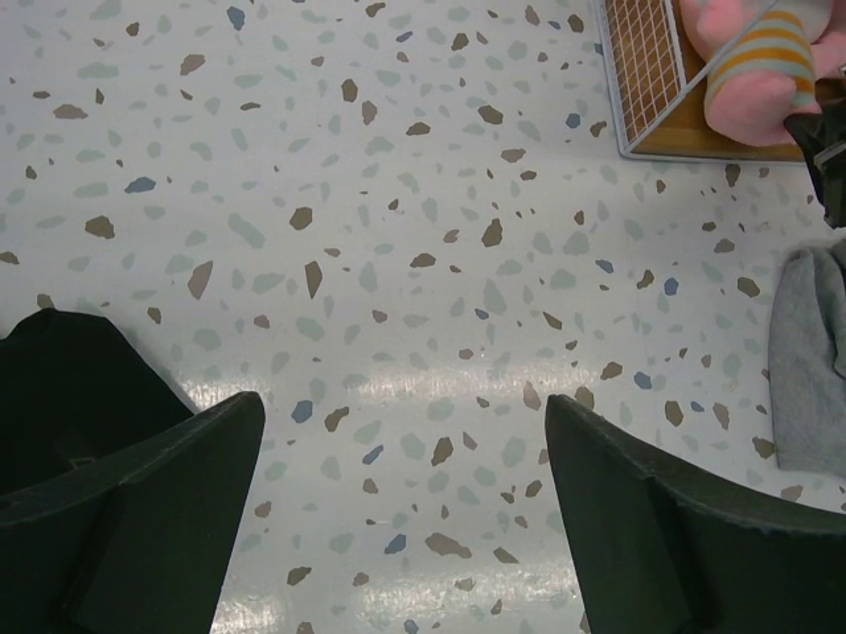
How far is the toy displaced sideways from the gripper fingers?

9 inches right

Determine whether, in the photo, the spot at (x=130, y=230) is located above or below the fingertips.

above

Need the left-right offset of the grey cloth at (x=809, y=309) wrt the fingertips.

12 inches right

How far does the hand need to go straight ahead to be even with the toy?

11 inches

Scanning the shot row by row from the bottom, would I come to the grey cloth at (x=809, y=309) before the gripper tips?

no

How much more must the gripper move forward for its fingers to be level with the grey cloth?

8 inches

